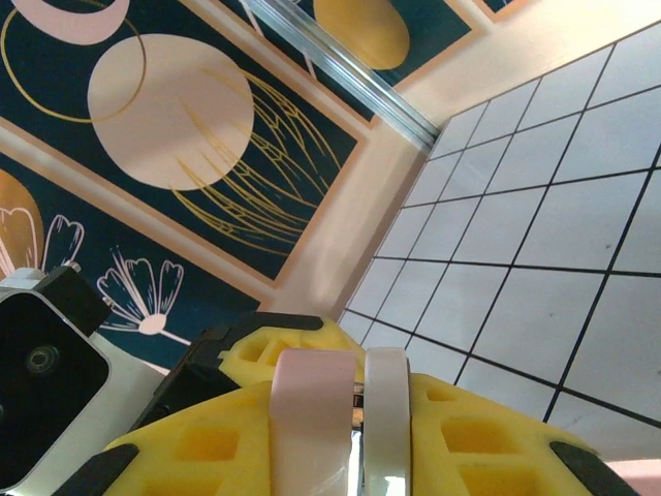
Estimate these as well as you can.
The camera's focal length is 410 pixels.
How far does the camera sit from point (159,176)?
~25.6 inches

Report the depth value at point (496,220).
~18.7 inches

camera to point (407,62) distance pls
~26.8 inches

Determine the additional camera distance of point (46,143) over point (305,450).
~20.5 inches

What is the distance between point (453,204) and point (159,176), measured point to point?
~18.0 inches

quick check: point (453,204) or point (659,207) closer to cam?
Point (659,207)

